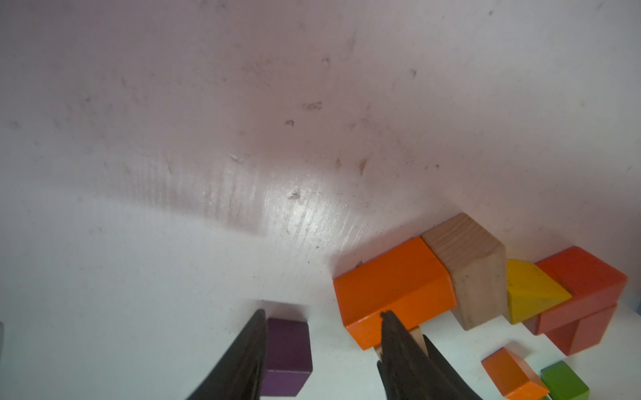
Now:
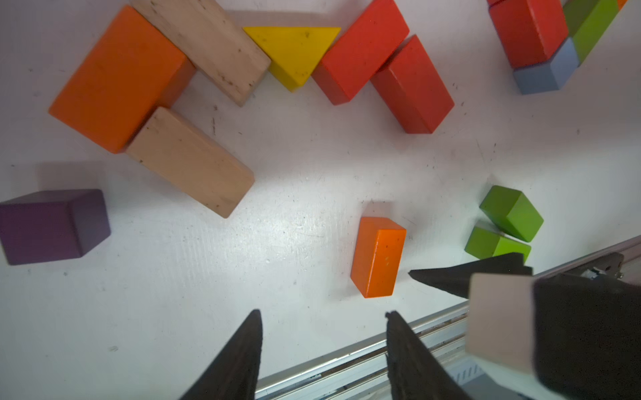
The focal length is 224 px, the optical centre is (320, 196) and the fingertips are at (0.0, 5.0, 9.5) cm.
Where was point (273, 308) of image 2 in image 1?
out of view
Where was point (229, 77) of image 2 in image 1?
[473, 318]
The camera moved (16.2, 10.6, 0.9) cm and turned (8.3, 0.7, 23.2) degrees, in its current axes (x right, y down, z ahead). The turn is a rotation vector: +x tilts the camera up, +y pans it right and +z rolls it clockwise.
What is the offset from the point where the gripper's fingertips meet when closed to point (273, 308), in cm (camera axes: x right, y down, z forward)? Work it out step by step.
Match in image 1: out of view, so can't triangulate
Estimated depth ≈ 19.5 cm
Right of the camera ≈ -4.2 cm
Down from the camera ≈ 9.2 cm
From the fingertips = (right, down, depth) - fingertips = (-4.2, 9.2, 19.5) - (0.0, 5.0, 9.5) = (-4.2, 4.2, 10.0) cm
Between the fingers? no
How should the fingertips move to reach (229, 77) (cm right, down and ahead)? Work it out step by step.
Match in image 1: (473, 318)
Lens distortion: small
Without the rotation = (473, 318) rotated by (-8.3, -0.7, -23.2) degrees = (524, 284)
Parallax in x = 524 - 229 = 295 px
Pixels from centre = 524 - 320 = 204 px
Depth = (focal length × move right - pixels from centre × move ahead) / parallax = (224 × 16.2 - 204 × 0.9) / 295 = (3628.8 - 183.6) / 295 = 3445.2 / 295 = 11.7 cm
Right of the camera ≈ -4.8 cm
Down from the camera ≈ -5.8 cm
From the fingertips = (right, down, depth) - fingertips = (-4.8, -5.8, 11.7) - (0.0, 5.0, 9.5) = (-4.8, -10.8, 2.2) cm
Between the fingers? no
